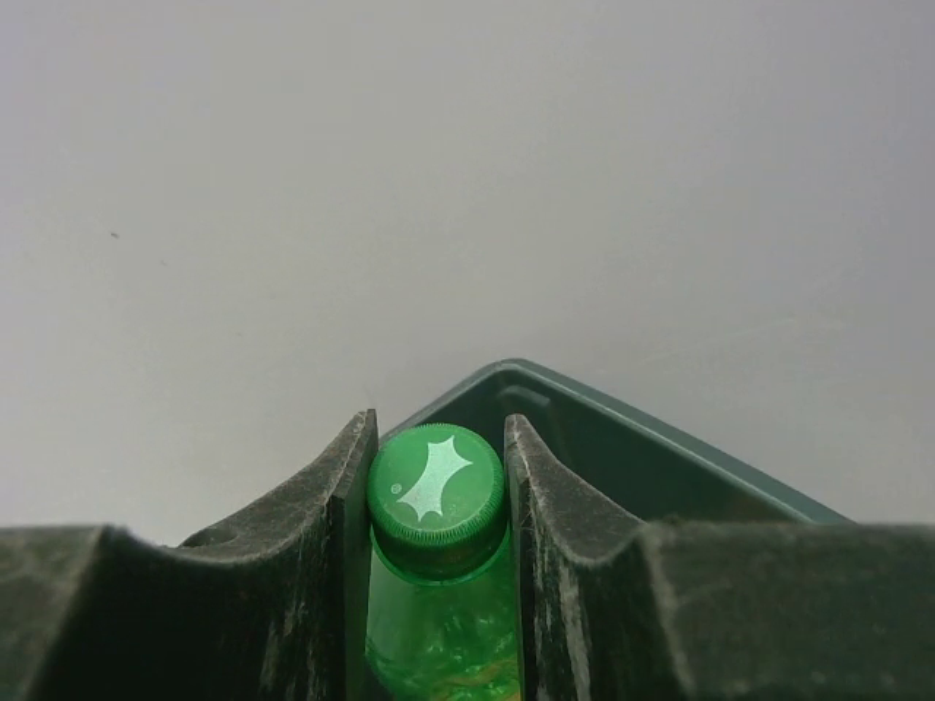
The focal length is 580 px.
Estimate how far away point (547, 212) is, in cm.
33.4
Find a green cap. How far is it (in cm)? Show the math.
Location: (436, 485)
Edges: (432, 424), (440, 578)
Span in pixels = √((440 − 432)² + (578 − 424)²) = 154 px
Real span ≈ 3.3 cm
Distance = focal length × real span ÷ span in pixels = 580 × 3.3 ÷ 154 = 12.4 cm
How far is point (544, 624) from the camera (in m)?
0.08
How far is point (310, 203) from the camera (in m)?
0.34
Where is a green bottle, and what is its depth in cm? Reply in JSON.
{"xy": [443, 598], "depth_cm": 12.5}
